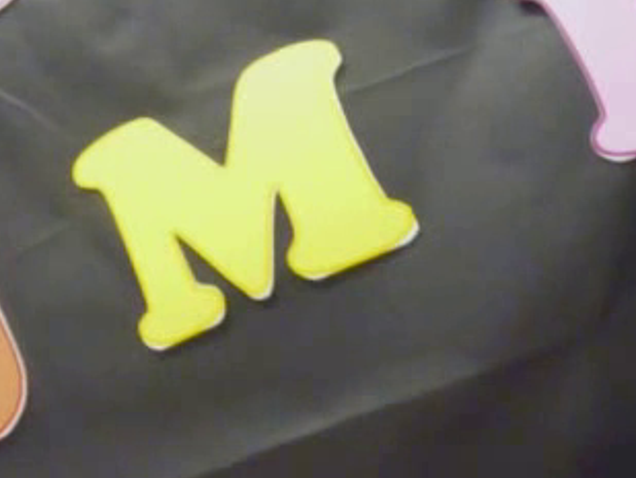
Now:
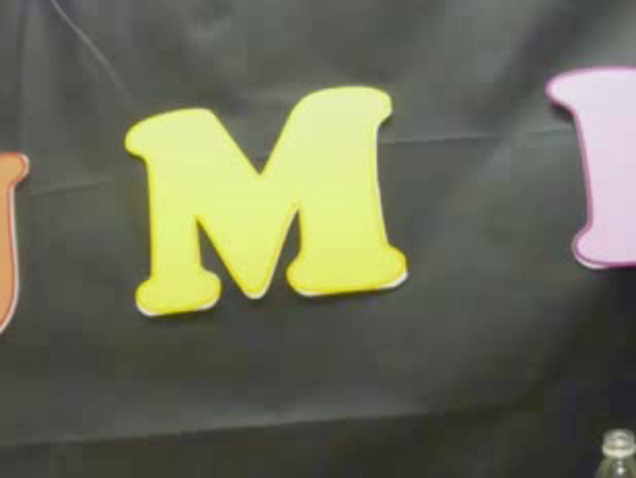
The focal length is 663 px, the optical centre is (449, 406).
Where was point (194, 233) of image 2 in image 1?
[177, 250]
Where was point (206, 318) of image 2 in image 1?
[221, 334]
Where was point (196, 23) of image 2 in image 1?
[101, 37]
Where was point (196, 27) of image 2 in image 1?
[103, 41]
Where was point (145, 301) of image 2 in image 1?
[151, 336]
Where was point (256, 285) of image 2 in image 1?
[260, 284]
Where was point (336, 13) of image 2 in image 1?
out of view
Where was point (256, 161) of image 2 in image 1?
[215, 154]
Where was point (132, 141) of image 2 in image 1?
[81, 175]
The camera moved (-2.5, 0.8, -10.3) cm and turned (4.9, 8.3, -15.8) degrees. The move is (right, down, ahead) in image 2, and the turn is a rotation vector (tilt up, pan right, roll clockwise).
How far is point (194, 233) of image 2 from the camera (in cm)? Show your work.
Same point in image 1: (177, 250)
Lens distortion: too large to triangulate
Estimated depth ≈ 77.0 cm
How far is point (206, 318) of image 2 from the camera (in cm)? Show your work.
Same point in image 1: (221, 334)
Lens distortion: too large to triangulate
Estimated depth ≈ 79.0 cm
